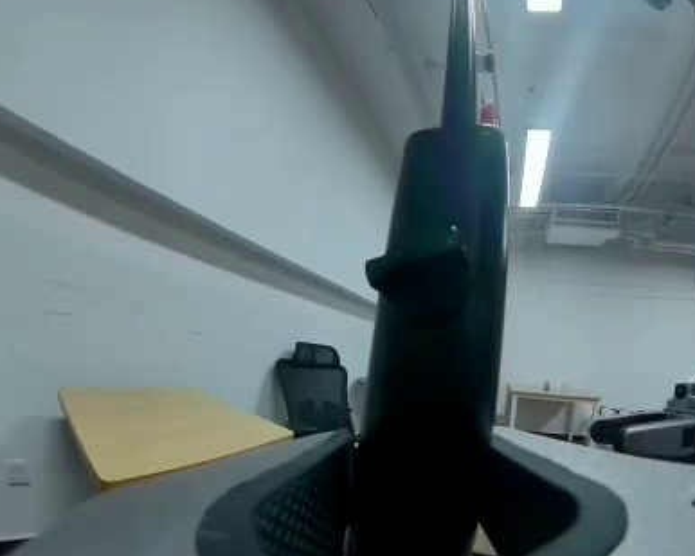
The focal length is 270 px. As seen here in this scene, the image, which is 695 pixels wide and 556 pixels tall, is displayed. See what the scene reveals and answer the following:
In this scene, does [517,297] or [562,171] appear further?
[517,297]

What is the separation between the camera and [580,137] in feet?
6.963

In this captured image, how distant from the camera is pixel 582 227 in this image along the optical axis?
2.878 meters

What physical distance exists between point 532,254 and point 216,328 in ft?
14.377

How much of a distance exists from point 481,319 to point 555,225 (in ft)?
13.728

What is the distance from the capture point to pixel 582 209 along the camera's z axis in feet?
9.137

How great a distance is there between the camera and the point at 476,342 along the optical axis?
0.080 metres

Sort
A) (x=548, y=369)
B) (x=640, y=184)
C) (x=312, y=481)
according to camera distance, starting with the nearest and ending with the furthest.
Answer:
1. (x=312, y=481)
2. (x=640, y=184)
3. (x=548, y=369)

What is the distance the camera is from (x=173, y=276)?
114.1 cm

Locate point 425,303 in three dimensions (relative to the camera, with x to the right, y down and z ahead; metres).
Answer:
(0.025, 0.008, 0.084)

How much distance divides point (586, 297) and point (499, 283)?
15.294 ft

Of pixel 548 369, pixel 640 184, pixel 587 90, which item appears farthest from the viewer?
pixel 548 369

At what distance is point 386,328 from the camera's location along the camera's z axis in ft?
0.303

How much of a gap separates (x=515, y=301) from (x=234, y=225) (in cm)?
394.8

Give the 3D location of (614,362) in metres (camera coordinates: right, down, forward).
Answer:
(3.827, 1.208, 2.647)

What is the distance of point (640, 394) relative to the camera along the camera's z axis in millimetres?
2302

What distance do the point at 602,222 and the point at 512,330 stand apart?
2.083 metres

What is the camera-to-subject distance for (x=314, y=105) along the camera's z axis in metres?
1.802

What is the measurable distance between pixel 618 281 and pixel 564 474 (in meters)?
4.965

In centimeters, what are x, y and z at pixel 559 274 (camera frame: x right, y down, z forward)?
(326.4, -10.7, 343.6)

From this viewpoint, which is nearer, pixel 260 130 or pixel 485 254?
pixel 485 254

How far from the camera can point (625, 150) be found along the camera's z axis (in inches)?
76.80

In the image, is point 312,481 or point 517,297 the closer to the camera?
point 312,481
